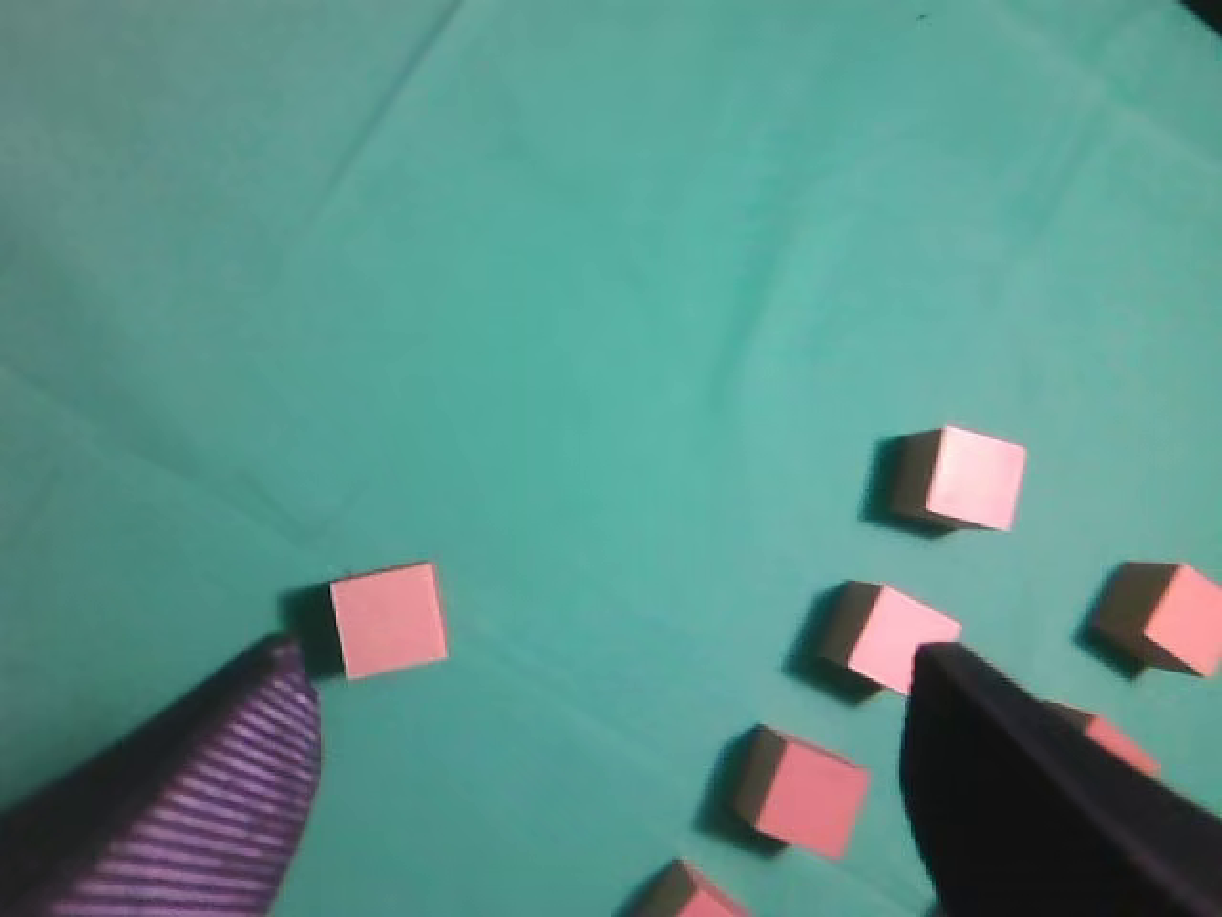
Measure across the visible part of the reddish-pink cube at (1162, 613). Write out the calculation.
Real size ≈ 3.9 cm
Opposite edges: (1153, 664), (1172, 564)
Size in pixels = √((1172 - 1153)² + (664 - 564)²) = 102 px
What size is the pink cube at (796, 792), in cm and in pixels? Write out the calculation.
Real size ≈ 3.6 cm
Opposite edges: (747, 774), (856, 815)
Size in pixels = √((856 - 747)² + (815 - 774)²) = 116 px
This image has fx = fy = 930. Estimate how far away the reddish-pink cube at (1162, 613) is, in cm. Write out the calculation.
Distance = focal length × real size / size in pixels = 930 × 3.9 / 102 = 35.6 cm
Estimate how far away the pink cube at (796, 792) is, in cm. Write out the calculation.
Distance = focal length × real size / size in pixels = 930 × 3.6 / 116 = 28.9 cm
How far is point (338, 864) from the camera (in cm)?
30.1
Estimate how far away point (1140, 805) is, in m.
0.081
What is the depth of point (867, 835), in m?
0.332
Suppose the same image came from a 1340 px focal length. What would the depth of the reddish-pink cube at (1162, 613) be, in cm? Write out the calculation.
Distance = focal length × real size / size in pixels = 1340 × 3.9 / 102 = 51.2 cm
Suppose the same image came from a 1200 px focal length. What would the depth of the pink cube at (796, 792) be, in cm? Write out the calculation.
Distance = focal length × real size / size in pixels = 1200 × 3.6 / 116 = 37.2 cm
